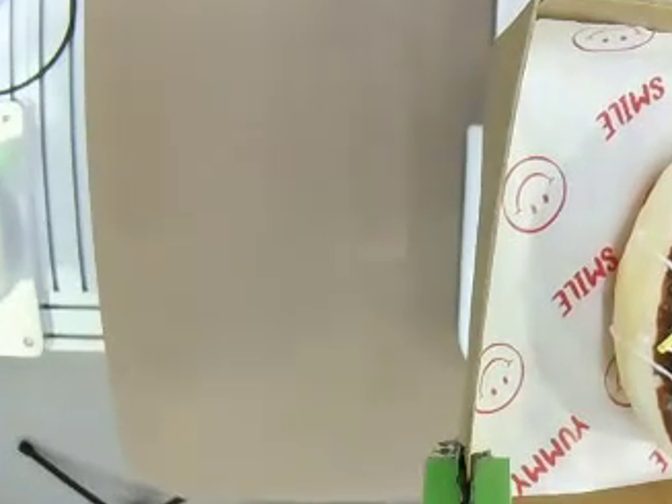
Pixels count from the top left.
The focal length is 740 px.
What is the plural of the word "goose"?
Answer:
Geese
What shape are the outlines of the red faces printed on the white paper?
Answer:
Round, like circles or ovals
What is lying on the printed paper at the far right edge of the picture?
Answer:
It is a pale bun with a dark filling, only partly in view.
What depth would a depth sensor at the camera report for the brown cardboard tray near [592, 196]?
Answer:
18.1 centimeters.
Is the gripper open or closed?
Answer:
The gripper is nearly closed, with its green fingers close together.
